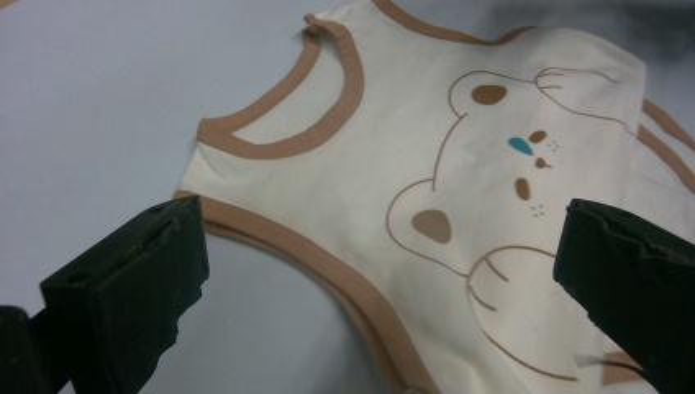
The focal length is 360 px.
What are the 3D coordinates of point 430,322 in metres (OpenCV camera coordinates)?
(0.035, 0.053, 0.151)

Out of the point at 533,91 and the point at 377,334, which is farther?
the point at 533,91

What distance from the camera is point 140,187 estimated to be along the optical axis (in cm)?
18.5

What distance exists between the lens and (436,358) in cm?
14.3

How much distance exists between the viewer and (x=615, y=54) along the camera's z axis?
0.265m

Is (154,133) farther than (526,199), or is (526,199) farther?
(154,133)

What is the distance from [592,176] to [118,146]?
26.1 centimetres

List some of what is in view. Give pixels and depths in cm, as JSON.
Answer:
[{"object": "bodysuit", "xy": [459, 164], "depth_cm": 20.5}]

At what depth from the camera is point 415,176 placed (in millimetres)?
199

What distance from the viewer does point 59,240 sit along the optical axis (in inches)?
6.65

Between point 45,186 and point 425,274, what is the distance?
19.8 cm

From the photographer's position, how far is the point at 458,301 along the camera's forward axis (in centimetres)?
15.6

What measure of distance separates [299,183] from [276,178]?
1.3 cm

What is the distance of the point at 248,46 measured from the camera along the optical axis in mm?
244

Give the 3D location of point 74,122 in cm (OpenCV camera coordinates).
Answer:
(-15.7, -4.3, 20.3)

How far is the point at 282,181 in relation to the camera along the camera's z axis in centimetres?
19.2

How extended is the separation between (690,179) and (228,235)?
0.268m

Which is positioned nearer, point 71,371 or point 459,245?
point 71,371
